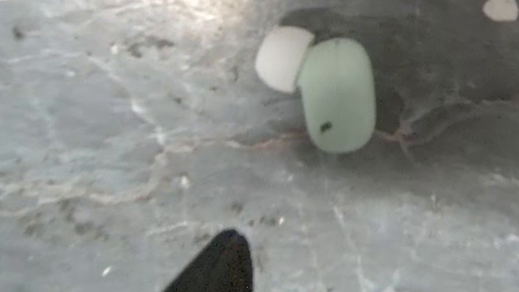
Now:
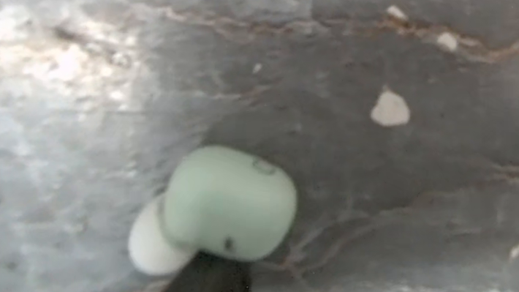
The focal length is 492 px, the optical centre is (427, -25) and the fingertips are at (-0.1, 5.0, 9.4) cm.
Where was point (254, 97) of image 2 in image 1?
out of view
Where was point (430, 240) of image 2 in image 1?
out of view
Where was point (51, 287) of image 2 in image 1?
[207, 124]
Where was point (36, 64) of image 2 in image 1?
out of view
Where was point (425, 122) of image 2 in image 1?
out of view
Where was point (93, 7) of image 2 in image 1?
out of view
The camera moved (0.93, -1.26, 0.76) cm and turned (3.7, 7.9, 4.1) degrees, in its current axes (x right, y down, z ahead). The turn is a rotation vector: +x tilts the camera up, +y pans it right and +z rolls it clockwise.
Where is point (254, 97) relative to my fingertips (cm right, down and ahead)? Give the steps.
Same point in image 1: out of view, so can't triangulate
Depth ≈ 9.1 cm
Right of the camera = (x − centre x) × depth / focal length = (254 − 427) × 9.1 / 492 = -3.2 cm
Down from the camera = (y − centre y) × depth / focal length = (97 − (-25)) × 9.1 / 492 = 2.3 cm
Offset = (right, down, depth) − fingertips = (-3.2, 2.3, 9.1) − (-0.1, 5.0, 9.4) = (-3.1, -2.7, -0.3) cm
Between the fingers? no
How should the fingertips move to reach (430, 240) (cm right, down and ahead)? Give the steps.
Same point in image 1: out of view, so can't triangulate
Depth ≈ 10.6 cm
Right of the camera ≈ 0.1 cm
Down from the camera ≈ 5.3 cm
Offset = (right, down, depth) − fingertips = (0.1, 5.3, 10.6) − (-0.1, 5.0, 9.4) = (0.2, 0.3, 1.2) cm
Between the fingers? maybe
